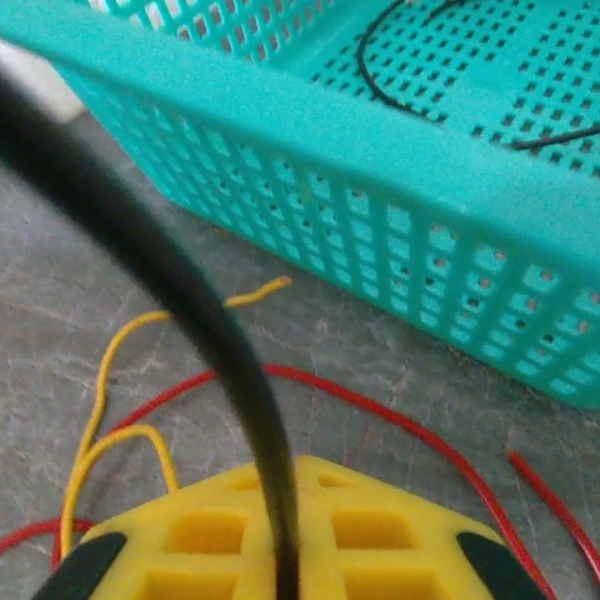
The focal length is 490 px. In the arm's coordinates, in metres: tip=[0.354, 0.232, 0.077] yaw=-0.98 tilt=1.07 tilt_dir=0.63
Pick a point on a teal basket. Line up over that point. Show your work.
Teal basket: at (539, 259)
Going straight down, the gripper lands at: (291, 479)
Offset right in the picture ≈ 0.038 m
Offset up in the picture ≈ 0.017 m
Picture right, in the arm's axes = (cos(yaw), sin(yaw)) = (cos(-0.98), sin(-0.98)) = (0.557, -0.830)
Picture up, in the arm's axes = (-sin(yaw), cos(yaw)) = (0.830, 0.557)
Move = offset right × picture right + offset up × picture up = 0.038 × (0.557, -0.830) + 0.017 × (0.830, 0.557) = (0.035, -0.022) m
New position = tip + move = (0.354, 0.232) + (0.035, -0.022) = (0.389, 0.210) m
Distance to move = √(0.035² + (-0.022)²) = 0.041 m
Lined up before the move (within 0.02 m)? 0.041 ≥ 0.02, so no
